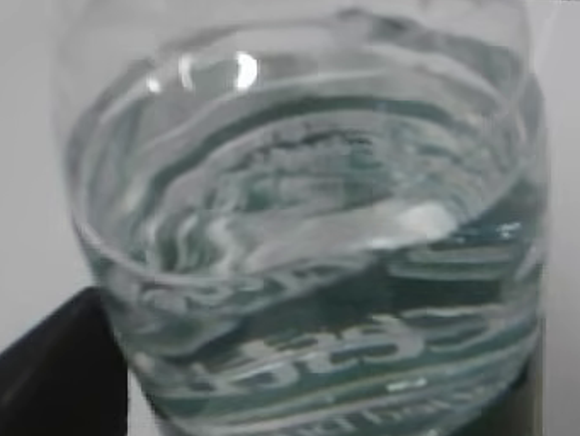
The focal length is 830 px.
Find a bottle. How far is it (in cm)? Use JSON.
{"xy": [307, 164], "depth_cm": 27.8}
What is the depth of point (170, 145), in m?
0.293
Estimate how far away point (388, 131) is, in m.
0.287
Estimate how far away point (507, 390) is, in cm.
10.6
